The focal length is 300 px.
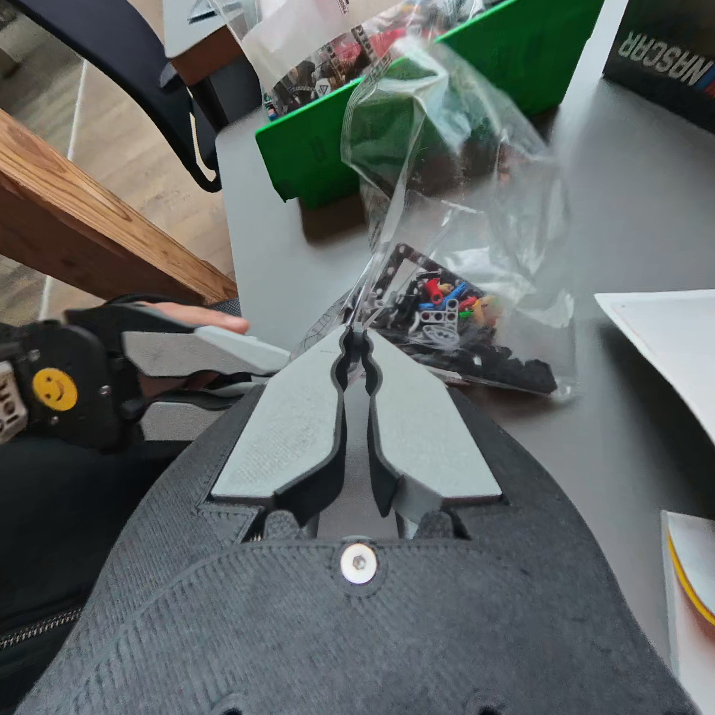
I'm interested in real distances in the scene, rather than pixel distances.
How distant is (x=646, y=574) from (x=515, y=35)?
371 mm

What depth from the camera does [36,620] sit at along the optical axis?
18.9 centimetres

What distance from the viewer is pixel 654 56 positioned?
0.240 metres

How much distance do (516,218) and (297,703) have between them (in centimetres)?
19.7

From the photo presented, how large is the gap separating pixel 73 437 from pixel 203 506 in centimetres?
17.9

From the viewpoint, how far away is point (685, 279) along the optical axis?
213 mm

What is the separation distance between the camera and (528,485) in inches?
2.63

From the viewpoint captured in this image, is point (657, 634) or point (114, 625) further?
point (657, 634)

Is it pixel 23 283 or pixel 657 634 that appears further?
pixel 23 283

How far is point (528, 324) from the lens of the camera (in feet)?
0.487

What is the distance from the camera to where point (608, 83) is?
27.6cm

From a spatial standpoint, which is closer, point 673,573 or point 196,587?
point 196,587

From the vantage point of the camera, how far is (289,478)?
6.7cm

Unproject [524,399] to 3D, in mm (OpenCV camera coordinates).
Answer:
(124, 31, 222)

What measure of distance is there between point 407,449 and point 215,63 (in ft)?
1.842

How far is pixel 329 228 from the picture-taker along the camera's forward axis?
331 mm

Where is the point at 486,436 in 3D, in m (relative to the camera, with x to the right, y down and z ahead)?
(0.034, 0.021, 0.079)

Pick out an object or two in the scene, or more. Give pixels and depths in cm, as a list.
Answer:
- dark set box [665, 66]: 23.7 cm
- grey table [270, 251]: 34.8 cm
- green bin [309, 155]: 27.9 cm
- white booklet [665, 336]: 17.1 cm
